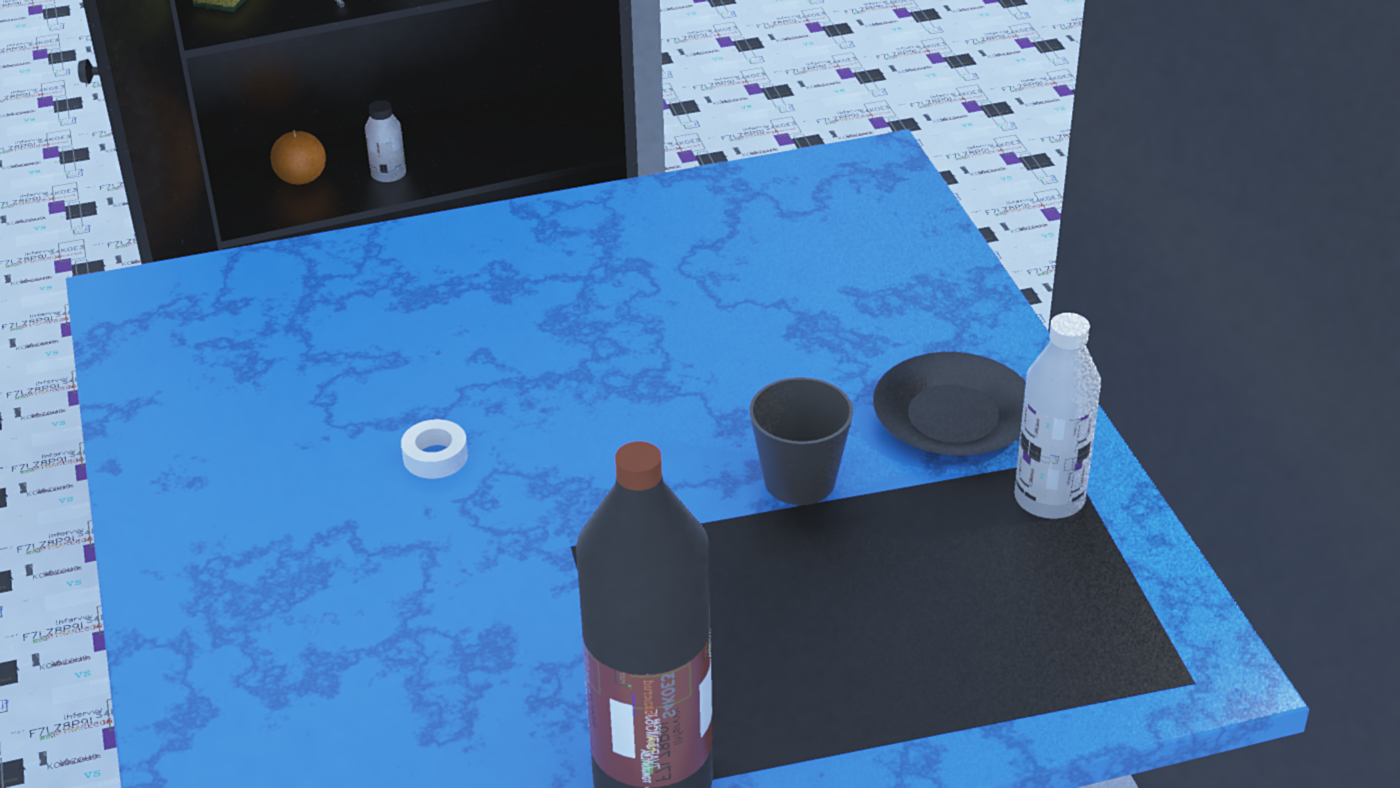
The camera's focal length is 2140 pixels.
1. Pixel (606, 680) is it farther from camera than pixel (337, 512)?
nope
2. Pixel (421, 474) is it farther from camera than pixel (1040, 305)?
nope
3. Pixel (640, 189) is it farther from camera than pixel (766, 414)?
yep
4. How far away from the viewer does the cup near (803, 421) sit?
1.81 m
5. How far do you reckon the cup near (803, 421) is from the bottle near (1058, 422)?
0.23 m
6. Estimate the camera's range to the bottle near (1058, 422).
1.71 m
7. From this vantage point, how far off is pixel (574, 638)?
1.68 m
8. Based on this photo, what's the distance between pixel (640, 189) and pixel (766, 414)?
0.44 m
